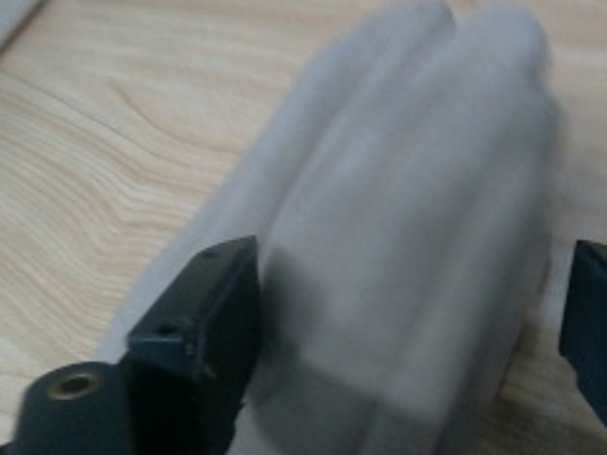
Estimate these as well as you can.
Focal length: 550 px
1. Quick one: depth of pixel (279, 11)? [centimetres] No need to be exact.
Its depth is about 20 centimetres.
2. Which one is less deep in the scene, pixel (570, 117) or pixel (3, 289)?
Pixel (570, 117) is the nearer one.
3. is the camera less than 4 centimetres away from pixel (416, 395)
Reply YES or NO.
NO
4. What's the z-distance of pixel (405, 13) from the camera? [centimetres] No need to be exact.
Around 17 centimetres.
5. I'd like the distance from the camera to pixel (502, 259). [centimetres] No need to be exact.
Roughly 10 centimetres.
6. Is pixel (74, 271) less than 30 centimetres away from where the picture was taken? Reply YES or NO.
YES
